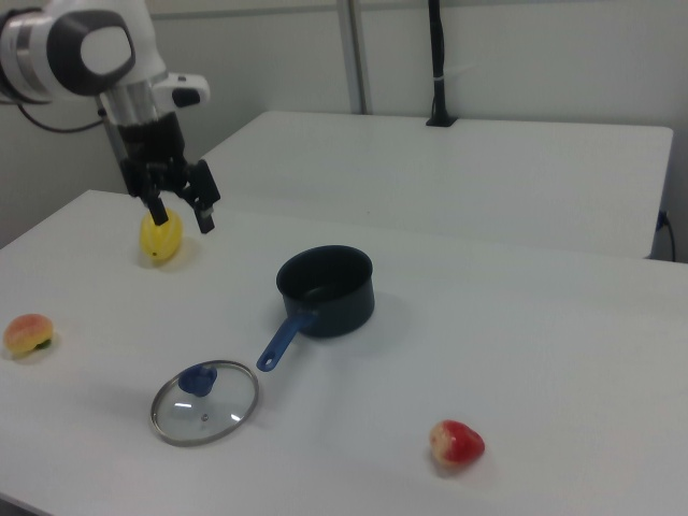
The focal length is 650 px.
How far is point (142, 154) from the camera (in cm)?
82.8
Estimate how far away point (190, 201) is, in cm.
86.5
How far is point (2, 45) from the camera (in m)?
0.694
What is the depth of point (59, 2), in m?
0.696
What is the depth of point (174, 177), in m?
0.858
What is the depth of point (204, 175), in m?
0.849
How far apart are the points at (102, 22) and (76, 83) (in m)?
0.073
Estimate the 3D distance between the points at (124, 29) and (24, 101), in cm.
14.4
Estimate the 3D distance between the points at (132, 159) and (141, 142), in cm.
3.4
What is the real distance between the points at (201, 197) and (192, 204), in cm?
2.5
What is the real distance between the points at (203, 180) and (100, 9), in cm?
23.2
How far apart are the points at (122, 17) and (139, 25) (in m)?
0.025
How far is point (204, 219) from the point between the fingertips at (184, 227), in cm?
5.9
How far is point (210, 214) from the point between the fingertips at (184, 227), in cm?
6.2
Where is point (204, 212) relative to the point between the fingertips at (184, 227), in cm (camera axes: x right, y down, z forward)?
3.9, -1.8, -4.9
